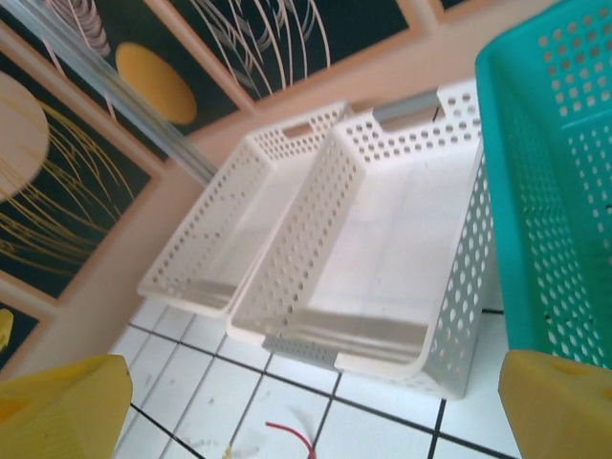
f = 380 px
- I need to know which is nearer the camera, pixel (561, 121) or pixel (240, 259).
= pixel (561, 121)
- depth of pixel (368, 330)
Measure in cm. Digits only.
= 35.9
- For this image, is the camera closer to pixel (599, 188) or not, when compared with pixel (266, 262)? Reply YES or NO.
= YES
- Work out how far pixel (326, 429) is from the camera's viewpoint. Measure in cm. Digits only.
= 32.4
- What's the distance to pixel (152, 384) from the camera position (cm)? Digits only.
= 52.8
